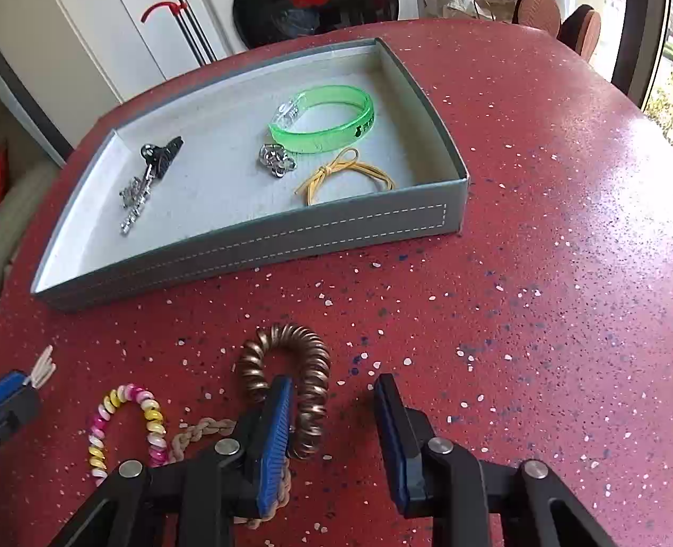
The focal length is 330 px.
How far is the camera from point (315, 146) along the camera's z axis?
0.197 m

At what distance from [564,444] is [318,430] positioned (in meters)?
0.104

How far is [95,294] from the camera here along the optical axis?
6.68 inches

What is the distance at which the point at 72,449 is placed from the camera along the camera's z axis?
0.132m

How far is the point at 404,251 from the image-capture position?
15.7 centimetres

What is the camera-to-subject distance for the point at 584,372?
0.109m

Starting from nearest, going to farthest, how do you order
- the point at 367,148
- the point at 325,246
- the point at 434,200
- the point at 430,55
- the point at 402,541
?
the point at 402,541 → the point at 434,200 → the point at 325,246 → the point at 367,148 → the point at 430,55

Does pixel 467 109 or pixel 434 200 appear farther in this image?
pixel 467 109

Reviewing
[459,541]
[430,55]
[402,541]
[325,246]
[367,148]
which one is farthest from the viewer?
[430,55]

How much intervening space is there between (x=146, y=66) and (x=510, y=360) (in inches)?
47.04

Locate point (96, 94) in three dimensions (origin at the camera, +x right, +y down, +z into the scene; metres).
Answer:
(-0.646, -0.511, 0.610)

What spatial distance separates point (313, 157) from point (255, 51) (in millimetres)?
313

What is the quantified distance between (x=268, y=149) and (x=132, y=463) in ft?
0.653

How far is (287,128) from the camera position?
22.3cm

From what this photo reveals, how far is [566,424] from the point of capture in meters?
0.100

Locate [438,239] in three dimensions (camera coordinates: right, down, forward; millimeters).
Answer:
(51, -17, 157)

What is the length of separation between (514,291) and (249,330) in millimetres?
127

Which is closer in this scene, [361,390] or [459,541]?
[459,541]

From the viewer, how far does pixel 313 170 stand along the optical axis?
7.67 inches

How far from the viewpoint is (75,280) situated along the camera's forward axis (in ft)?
0.500

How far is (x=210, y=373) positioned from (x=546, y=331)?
158mm

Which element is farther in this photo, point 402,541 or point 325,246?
point 325,246

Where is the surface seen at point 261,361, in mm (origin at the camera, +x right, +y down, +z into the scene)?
(-34, 39, 139)
